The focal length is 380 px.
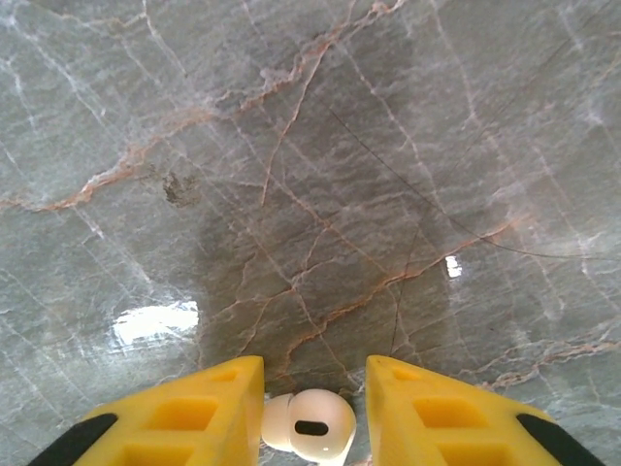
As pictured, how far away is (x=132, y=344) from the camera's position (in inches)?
3.58

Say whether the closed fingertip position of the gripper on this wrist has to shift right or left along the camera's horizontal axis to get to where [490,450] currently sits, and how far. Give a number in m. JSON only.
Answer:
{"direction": "right", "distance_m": 0.027}

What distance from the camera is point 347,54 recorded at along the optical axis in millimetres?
67

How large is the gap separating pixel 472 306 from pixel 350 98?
52 millimetres

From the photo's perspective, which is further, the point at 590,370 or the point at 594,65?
the point at 590,370

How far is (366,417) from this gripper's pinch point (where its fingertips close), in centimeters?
1.9

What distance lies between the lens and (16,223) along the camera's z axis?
0.080 metres

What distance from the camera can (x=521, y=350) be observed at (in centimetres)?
8.9

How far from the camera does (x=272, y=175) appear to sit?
7.5cm

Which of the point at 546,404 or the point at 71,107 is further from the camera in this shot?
the point at 546,404

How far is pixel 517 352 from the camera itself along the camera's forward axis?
0.291ft

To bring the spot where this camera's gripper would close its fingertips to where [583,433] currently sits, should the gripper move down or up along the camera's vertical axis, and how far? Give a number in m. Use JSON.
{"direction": "down", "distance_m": 0.017}

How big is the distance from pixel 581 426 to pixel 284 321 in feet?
0.267

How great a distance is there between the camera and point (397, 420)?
0.206 ft

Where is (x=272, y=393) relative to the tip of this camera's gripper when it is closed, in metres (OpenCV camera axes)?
(-0.011, 0.006, 0.002)

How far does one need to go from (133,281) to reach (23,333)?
1.30 inches

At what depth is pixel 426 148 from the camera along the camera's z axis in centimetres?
7.2

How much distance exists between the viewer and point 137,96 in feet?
0.231

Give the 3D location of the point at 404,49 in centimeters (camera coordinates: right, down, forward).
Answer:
(1.6, -3.2, 6.6)

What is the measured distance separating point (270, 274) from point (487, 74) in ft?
0.189

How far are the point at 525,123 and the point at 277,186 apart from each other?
0.049 metres

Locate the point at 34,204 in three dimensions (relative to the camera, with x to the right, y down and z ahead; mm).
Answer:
(-59, -5, 79)

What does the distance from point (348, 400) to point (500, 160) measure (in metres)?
0.067

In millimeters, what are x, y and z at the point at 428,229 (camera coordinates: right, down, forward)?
(24, 0, 78)

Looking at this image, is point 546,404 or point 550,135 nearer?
point 550,135
